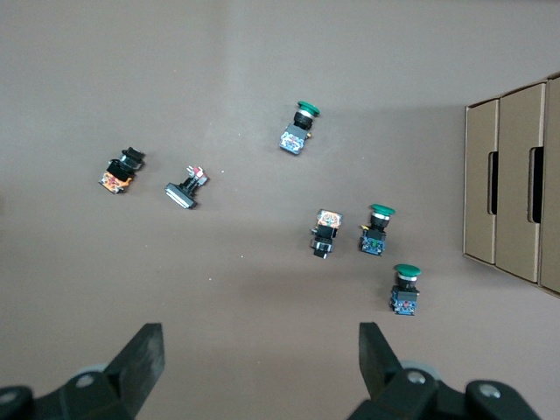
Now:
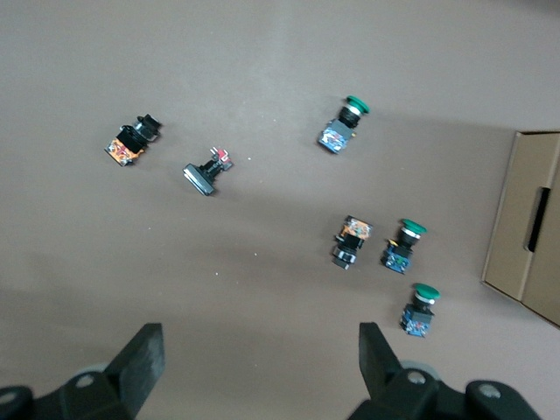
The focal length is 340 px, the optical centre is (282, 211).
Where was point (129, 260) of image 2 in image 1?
[132, 276]
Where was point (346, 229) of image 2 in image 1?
[319, 221]
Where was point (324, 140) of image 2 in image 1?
[283, 144]
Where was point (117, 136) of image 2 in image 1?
[107, 169]
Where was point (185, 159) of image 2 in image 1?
[168, 180]
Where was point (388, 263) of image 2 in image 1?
[363, 248]
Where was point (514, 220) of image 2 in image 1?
[477, 188]
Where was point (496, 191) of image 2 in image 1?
[458, 165]
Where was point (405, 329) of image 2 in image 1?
[394, 310]
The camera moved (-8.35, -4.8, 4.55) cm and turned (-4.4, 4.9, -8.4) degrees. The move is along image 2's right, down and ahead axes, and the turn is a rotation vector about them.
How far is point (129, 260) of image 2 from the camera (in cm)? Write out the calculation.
In image 1: (132, 276)
Lens distortion: small
Without the rotation = (132, 276) rotated by (4.4, -4.9, 8.4) degrees = (91, 226)
Shift in x = 91 - 129 = -38 px
Pixels from centre = 91 - 282 = -191 px
Depth = (focal length * move right - pixels from centre * move ahead) / shift = (340 * (-8.35) - (-191) * 4.55) / (-38) = (-2839 - (-869.05)) / (-38) = -1969.95 / (-38) = 51.8 cm
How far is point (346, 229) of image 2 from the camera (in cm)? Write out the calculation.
In image 1: (319, 221)
Lens distortion: small
Without the rotation = (319, 221) rotated by (4.4, -4.9, 8.4) degrees = (290, 198)
Shift in x = 290 - 346 = -56 px
Pixels from centre = 290 - 282 = 8 px
Depth = (focal length * move right - pixels from centre * move ahead) / shift = (340 * (-8.35) - 8 * 4.55) / (-56) = (-2839 - 36.4) / (-56) = -2875.4 / (-56) = 51.3 cm
